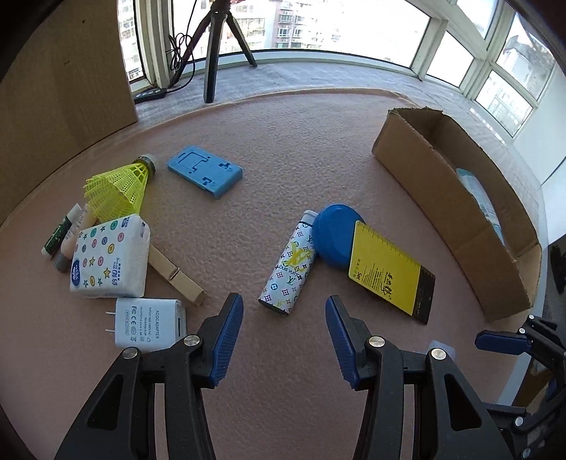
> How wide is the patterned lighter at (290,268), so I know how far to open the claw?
2.2 cm
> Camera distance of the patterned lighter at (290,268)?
Somewhere near 14.7 cm.
